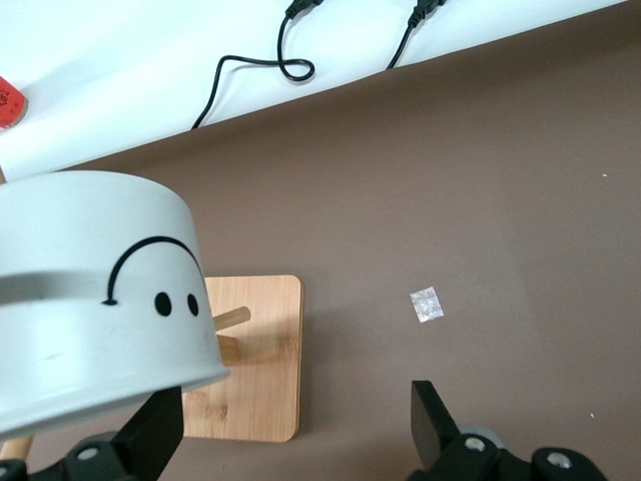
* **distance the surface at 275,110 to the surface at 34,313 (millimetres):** 415
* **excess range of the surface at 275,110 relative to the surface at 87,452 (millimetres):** 384
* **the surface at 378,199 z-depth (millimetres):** 421
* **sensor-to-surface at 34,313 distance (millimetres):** 120
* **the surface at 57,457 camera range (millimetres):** 410
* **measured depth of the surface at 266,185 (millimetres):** 456
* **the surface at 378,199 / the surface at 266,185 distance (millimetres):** 132
